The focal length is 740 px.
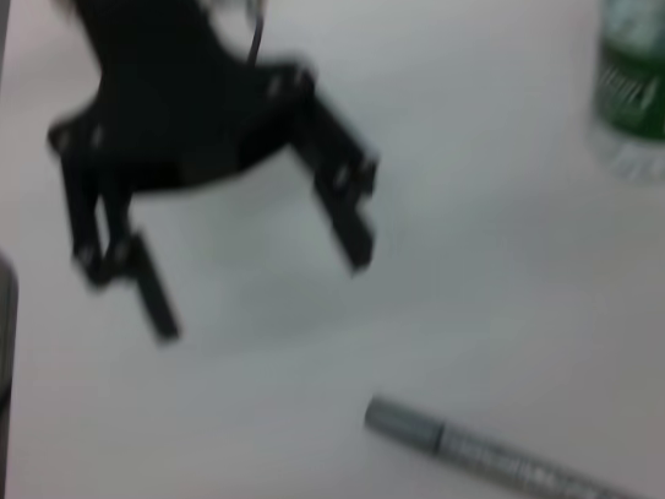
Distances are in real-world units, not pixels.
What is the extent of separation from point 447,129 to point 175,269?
0.165 meters

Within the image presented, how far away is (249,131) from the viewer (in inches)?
10.03

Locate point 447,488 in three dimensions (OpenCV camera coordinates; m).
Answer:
(0.045, 0.093, 0.291)

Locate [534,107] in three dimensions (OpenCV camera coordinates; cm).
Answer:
(11.0, -7.8, 40.5)

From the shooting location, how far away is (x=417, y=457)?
0.988ft

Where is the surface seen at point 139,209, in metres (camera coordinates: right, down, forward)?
(-0.108, -0.023, 0.416)

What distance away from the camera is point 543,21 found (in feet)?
1.462

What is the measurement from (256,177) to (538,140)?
153 mm

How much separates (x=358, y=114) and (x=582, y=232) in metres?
0.147

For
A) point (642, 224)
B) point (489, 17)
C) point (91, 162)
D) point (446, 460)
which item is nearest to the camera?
point (91, 162)

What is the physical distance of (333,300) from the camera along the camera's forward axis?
0.354m

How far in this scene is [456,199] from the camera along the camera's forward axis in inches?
14.83

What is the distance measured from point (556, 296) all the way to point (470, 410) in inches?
2.65

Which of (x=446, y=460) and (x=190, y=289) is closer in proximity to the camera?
(x=446, y=460)

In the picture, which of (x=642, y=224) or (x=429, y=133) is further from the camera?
(x=429, y=133)

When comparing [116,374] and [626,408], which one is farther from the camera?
[116,374]

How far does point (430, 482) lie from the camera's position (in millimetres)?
294

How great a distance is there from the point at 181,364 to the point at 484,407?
0.140 meters

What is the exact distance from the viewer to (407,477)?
29.7 cm

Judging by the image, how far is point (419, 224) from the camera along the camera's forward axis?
37.1cm

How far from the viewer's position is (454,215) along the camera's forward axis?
1.217 feet

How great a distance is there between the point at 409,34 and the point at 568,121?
0.123m

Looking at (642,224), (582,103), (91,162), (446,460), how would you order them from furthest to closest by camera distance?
(582,103), (642,224), (446,460), (91,162)
